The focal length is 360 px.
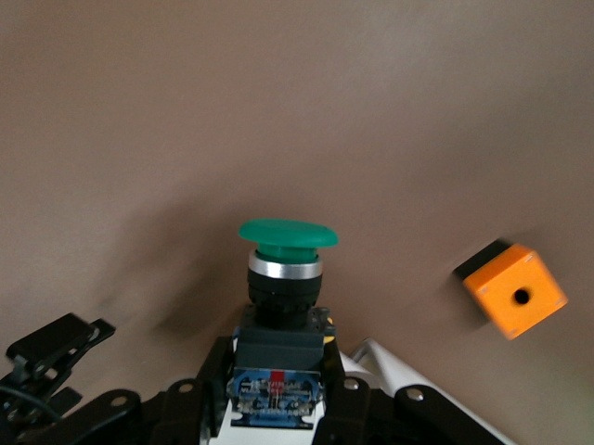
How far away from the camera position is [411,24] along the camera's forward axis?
391mm

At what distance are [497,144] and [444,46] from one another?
0.422 ft

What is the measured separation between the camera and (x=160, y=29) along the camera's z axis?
38.8cm

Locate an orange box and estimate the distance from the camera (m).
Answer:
(510, 289), 0.393 m

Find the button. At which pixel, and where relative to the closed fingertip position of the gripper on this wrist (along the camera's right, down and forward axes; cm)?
(283,287), offset (0.5, -3.7, -3.5)

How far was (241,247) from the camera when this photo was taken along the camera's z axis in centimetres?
44.1

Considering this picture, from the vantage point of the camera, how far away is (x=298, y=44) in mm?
394

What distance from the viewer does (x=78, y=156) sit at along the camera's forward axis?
0.415m

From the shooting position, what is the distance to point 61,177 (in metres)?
0.420

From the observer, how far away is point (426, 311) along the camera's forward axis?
0.463 metres

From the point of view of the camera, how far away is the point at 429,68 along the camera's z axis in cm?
40.1

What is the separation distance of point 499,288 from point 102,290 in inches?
18.64

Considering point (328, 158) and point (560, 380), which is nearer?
point (328, 158)

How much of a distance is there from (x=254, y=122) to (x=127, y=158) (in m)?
0.154

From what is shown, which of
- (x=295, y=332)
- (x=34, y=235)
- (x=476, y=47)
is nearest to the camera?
(x=295, y=332)

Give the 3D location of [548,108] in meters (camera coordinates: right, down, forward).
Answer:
(0.289, -0.135, 0.412)

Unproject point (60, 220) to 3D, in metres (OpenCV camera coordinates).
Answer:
(-0.289, -0.005, 0.431)

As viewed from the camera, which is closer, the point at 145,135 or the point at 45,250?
the point at 145,135

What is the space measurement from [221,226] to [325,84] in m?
0.205
